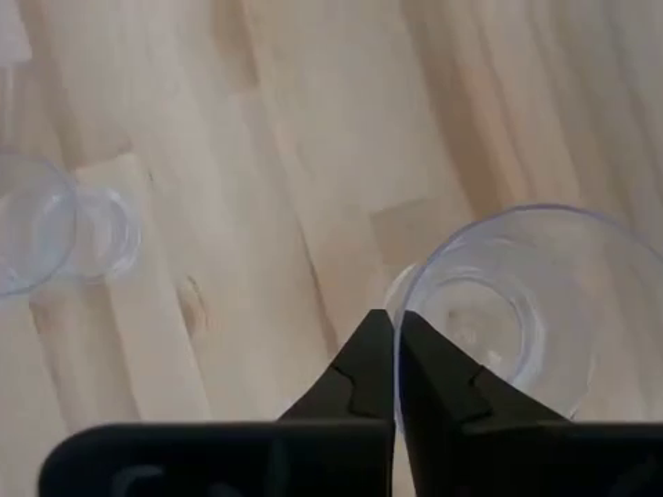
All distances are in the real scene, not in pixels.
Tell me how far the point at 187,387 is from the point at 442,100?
0.862 feet

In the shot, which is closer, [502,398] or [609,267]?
[502,398]

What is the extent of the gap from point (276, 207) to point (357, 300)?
3.26 inches

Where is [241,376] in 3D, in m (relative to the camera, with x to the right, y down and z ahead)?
(-0.059, 0.085, 0.299)

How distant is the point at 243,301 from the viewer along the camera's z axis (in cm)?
30.2

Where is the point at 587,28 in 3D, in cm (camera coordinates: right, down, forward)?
(19.1, -16.4, 32.2)

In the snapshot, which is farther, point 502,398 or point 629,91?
point 629,91

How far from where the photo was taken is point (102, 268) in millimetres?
301

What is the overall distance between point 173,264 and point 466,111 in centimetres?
22.8

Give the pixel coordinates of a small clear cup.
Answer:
(554, 325)

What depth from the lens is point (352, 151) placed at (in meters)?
0.311

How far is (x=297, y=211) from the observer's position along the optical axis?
1.007 feet

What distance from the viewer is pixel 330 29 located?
0.315m

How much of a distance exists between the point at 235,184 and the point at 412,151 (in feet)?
0.406

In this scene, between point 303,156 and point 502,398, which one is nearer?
point 502,398

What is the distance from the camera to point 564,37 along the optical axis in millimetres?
321

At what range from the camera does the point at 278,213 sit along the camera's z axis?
0.307 metres

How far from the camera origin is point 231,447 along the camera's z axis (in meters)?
0.035
